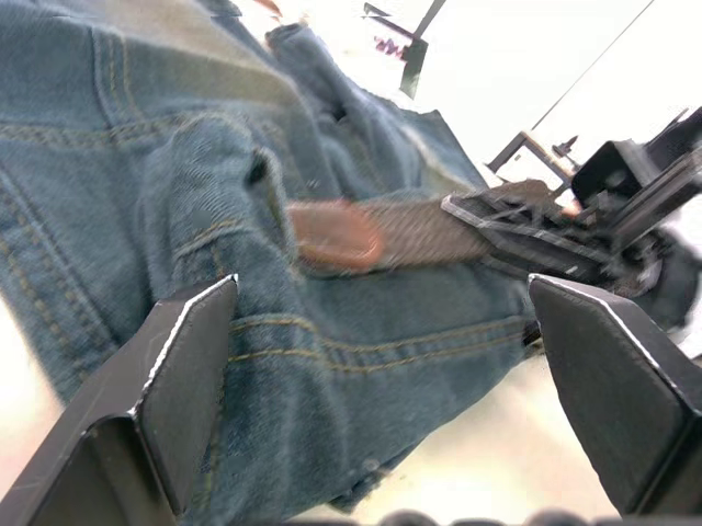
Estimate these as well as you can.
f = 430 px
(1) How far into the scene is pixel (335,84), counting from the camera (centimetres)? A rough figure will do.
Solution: 37
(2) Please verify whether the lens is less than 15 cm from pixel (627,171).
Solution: no
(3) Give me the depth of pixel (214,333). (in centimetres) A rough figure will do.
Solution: 8
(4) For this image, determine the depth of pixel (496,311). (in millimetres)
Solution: 194
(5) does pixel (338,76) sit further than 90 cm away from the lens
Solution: no
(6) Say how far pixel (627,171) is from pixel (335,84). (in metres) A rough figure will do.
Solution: 0.24
